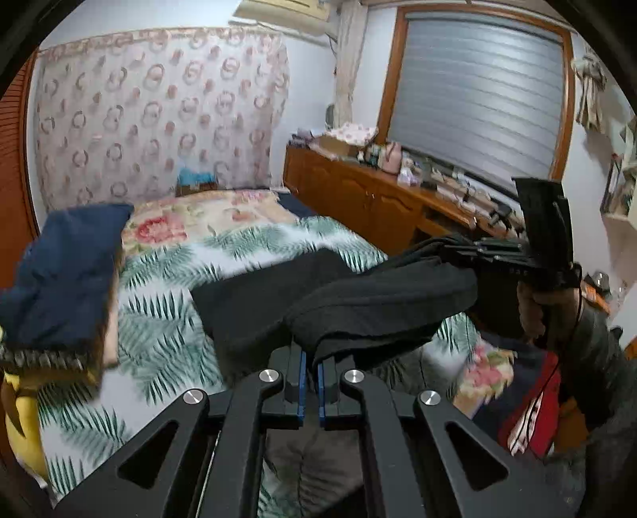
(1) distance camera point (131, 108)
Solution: Roughly 1.21 m from the viewpoint.
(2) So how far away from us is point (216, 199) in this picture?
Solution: I'd estimate 1.42 m.
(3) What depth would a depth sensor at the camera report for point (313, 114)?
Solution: 2.18 m.
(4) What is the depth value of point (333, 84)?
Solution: It's roughly 2.05 m from the lens.
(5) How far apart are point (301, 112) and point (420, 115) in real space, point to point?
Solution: I get 1.16 m.
